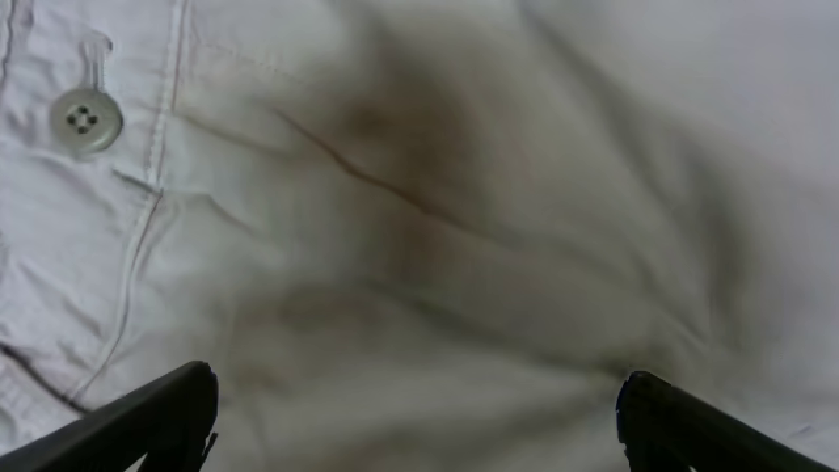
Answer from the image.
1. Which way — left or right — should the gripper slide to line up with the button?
Left.
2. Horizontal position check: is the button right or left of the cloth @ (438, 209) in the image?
Left.
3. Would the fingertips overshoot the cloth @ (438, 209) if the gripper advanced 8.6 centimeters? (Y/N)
Y.
